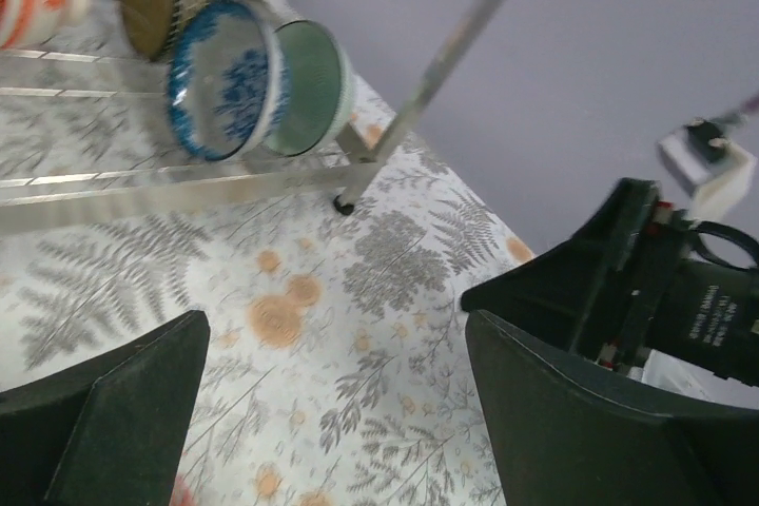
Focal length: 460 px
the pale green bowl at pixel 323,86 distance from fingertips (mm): 271
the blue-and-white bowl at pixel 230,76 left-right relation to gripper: left
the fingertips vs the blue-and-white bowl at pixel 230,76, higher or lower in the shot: lower
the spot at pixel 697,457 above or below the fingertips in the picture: below
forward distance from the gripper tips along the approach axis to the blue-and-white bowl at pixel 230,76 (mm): 285
